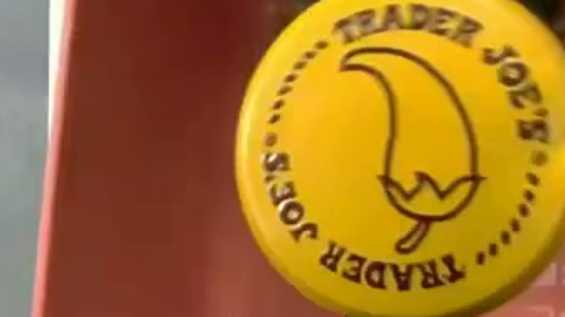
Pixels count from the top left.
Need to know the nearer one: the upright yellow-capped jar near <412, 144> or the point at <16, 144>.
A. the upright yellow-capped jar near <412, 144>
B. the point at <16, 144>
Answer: A
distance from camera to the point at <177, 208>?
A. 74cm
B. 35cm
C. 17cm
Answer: C
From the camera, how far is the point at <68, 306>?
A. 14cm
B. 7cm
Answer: A
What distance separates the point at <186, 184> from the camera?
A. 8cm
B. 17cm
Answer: B
